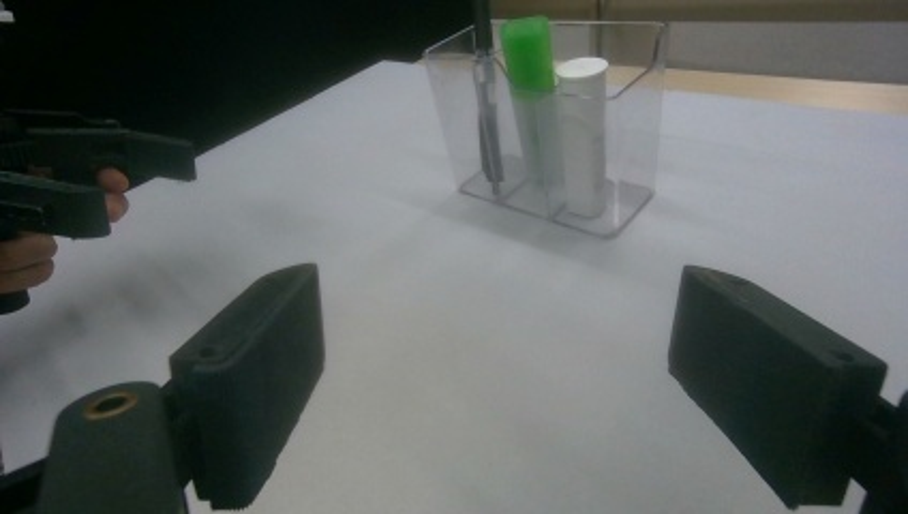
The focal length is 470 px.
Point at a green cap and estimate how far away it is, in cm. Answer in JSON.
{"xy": [525, 31], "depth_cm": 22.6}
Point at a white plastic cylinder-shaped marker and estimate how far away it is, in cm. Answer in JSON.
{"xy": [581, 71], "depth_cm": 23.5}
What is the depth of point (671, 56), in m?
2.132
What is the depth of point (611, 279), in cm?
24.8
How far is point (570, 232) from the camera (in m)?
0.285
